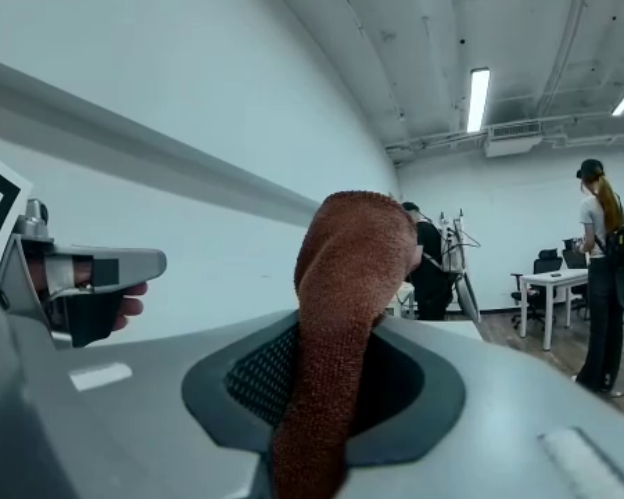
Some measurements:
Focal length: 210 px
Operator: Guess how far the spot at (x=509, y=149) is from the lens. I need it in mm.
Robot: Estimated at 2385 millimeters.
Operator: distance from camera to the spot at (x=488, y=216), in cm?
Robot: Maybe 289.9 centimeters.
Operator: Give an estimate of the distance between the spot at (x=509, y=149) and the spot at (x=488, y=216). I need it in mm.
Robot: 1261 millimeters or so.
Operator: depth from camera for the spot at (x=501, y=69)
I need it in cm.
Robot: It's about 142.0 centimeters away.
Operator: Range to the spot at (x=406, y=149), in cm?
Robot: 322.5 centimeters or so.
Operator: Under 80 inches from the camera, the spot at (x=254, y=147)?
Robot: Yes.
